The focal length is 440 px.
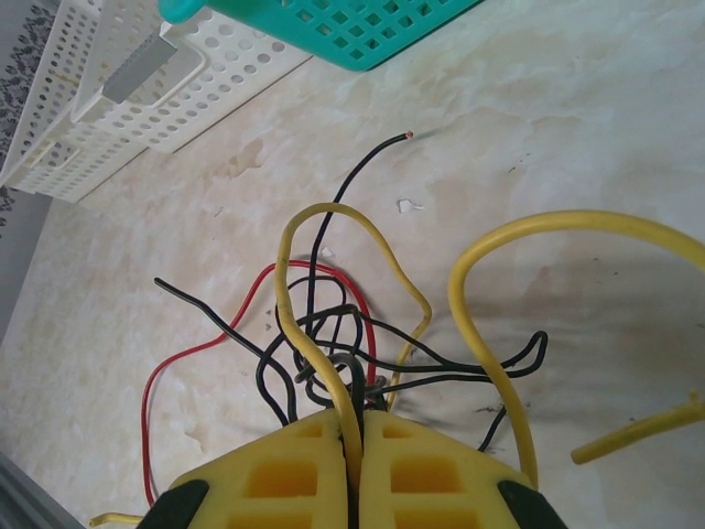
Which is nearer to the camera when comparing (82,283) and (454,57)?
(454,57)

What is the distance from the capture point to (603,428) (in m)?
0.132

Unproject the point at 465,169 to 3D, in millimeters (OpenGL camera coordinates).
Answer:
(50, 45, -193)

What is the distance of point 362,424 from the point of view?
0.083 metres

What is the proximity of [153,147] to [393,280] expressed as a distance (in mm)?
300

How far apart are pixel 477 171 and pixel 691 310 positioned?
0.094 m

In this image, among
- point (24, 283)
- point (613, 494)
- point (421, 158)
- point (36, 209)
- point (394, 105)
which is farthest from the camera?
point (36, 209)

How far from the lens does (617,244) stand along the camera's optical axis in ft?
0.475

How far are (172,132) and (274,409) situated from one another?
270 millimetres

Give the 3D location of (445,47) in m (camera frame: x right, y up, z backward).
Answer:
(0.048, 0.114, -0.222)

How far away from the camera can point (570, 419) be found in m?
0.139

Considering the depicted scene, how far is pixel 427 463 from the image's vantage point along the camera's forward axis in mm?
71

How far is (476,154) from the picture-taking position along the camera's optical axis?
191 mm

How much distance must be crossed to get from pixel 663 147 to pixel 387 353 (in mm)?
128

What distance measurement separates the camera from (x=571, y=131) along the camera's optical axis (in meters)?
0.166

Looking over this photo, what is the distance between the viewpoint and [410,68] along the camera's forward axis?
23.4 centimetres

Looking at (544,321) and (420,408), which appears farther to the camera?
(420,408)
